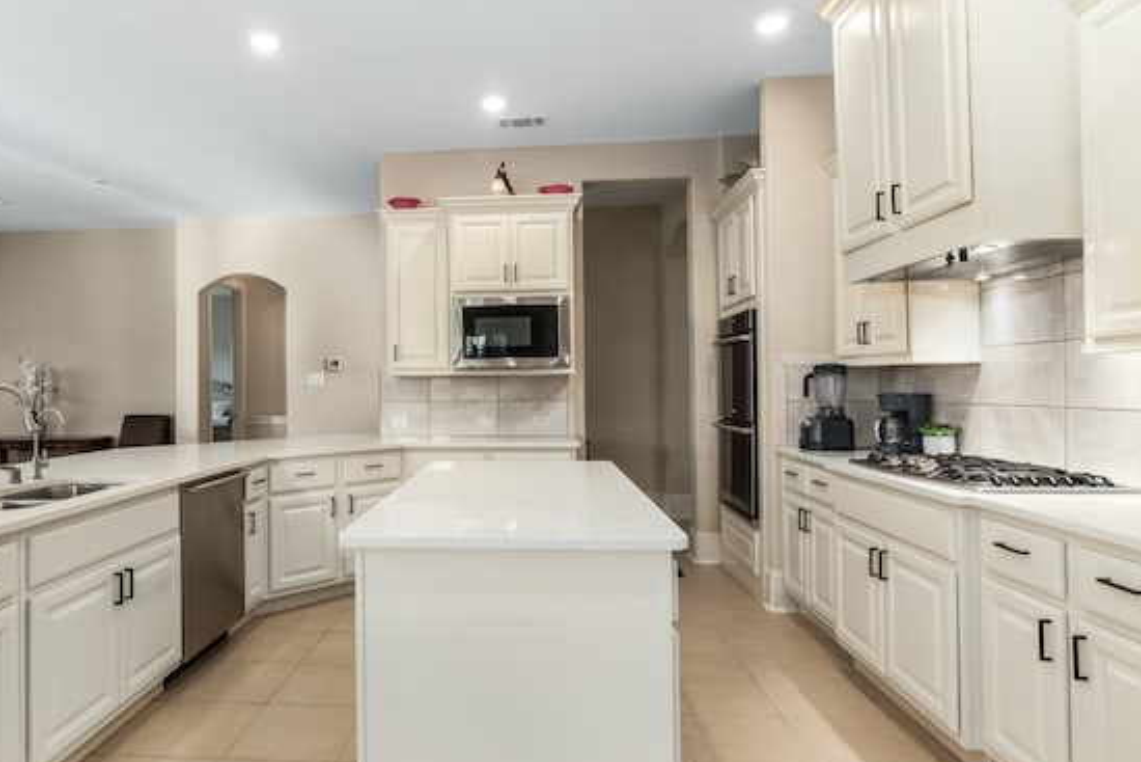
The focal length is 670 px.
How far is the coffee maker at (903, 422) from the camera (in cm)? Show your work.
Endpoints: (902, 392), (902, 452)
True size ≈ 27.5 cm
Apparent size = 452 − 392 = 60 px
Depth = focal length × true size ÷ apparent size = 670 × 27.5 ÷ 60 = 307.1 cm
